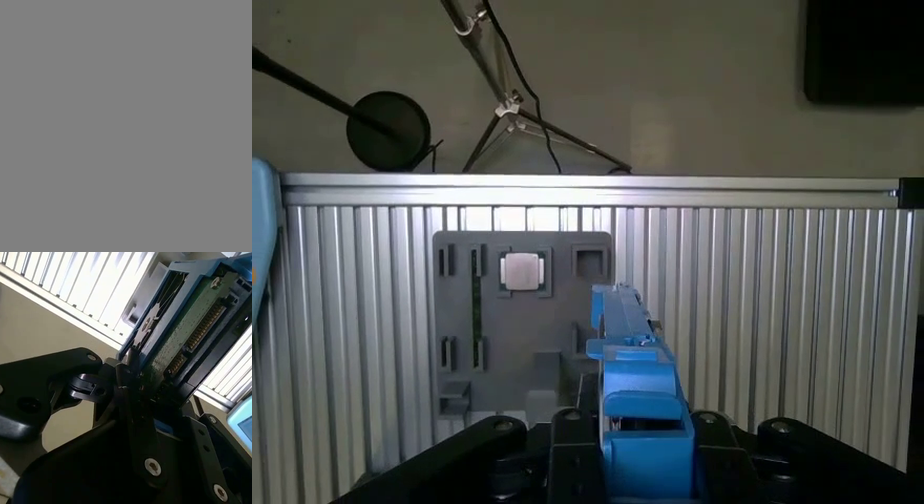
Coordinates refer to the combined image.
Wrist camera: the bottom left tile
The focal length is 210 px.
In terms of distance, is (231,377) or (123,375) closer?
(123,375)

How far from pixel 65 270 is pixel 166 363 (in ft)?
1.41

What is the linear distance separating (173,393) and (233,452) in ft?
0.14

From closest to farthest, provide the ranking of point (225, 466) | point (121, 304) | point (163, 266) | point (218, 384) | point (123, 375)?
point (225, 466)
point (123, 375)
point (163, 266)
point (121, 304)
point (218, 384)

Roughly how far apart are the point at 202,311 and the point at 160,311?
6.4cm

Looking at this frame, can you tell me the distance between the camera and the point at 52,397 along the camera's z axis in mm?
95

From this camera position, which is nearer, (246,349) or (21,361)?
(21,361)

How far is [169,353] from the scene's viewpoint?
114mm

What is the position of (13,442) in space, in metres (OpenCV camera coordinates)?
(-0.035, 0.020, 0.067)

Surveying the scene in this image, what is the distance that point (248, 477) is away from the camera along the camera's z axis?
0.09 m

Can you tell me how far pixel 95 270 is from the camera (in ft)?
1.44

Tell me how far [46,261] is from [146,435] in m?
0.48

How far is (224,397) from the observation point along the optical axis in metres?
0.54

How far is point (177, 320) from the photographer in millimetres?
120

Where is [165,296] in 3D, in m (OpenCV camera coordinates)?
(0.032, -0.066, 0.167)

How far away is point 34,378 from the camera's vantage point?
3.28 inches

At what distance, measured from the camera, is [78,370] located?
4.07 inches

